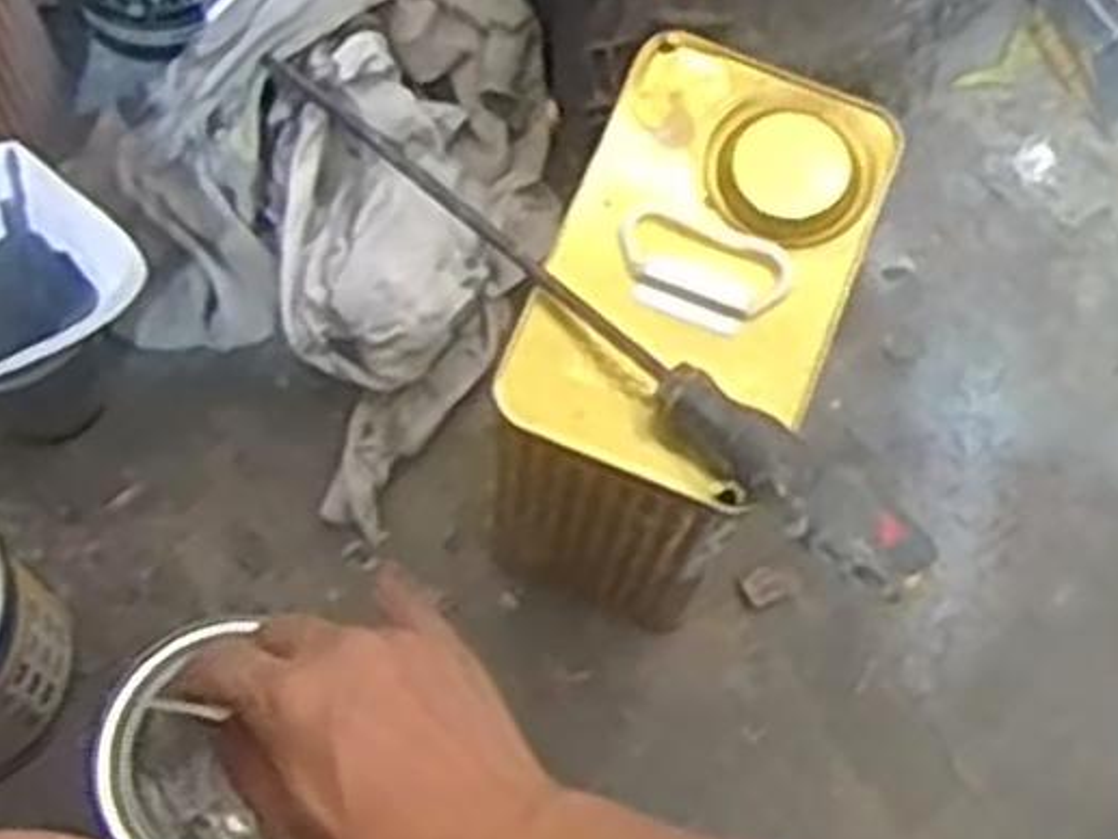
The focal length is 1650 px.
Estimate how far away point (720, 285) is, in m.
0.654
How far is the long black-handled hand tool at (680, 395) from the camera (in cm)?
57.5
